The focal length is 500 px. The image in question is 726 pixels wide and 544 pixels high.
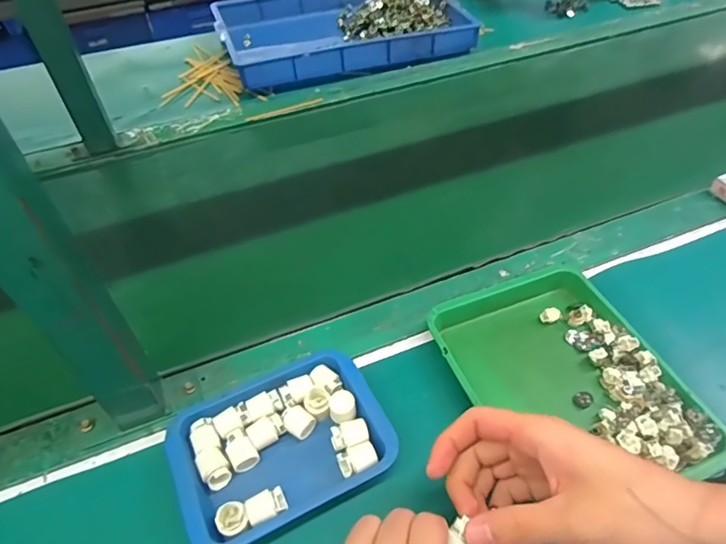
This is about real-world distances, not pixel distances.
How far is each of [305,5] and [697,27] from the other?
80.1 centimetres

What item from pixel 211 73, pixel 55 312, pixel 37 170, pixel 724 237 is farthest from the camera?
pixel 211 73

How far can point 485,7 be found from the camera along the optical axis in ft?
3.468

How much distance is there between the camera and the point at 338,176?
0.650m

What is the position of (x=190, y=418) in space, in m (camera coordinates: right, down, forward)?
(-0.137, 0.117, 0.398)

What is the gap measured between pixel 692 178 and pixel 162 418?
95.2cm

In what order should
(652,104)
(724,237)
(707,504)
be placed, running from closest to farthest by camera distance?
1. (707,504)
2. (724,237)
3. (652,104)

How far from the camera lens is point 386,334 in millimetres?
475

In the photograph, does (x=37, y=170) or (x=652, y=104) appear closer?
(x=37, y=170)

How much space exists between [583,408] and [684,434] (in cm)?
7.2

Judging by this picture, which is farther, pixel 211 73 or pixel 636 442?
pixel 211 73

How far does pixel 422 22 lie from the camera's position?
34.62 inches

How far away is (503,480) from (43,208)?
12.82 inches

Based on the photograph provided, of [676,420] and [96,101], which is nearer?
[676,420]

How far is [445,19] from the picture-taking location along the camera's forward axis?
88.9 centimetres

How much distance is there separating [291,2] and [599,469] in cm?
92.9

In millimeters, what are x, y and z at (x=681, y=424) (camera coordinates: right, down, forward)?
(245, 117, 377)

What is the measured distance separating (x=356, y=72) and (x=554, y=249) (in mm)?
452

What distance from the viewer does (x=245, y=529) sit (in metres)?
0.342

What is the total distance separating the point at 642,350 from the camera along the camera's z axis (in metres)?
0.417

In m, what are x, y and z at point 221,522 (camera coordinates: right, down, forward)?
(-0.096, 0.171, 0.340)

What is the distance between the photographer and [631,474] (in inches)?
10.88

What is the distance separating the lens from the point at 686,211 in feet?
1.828
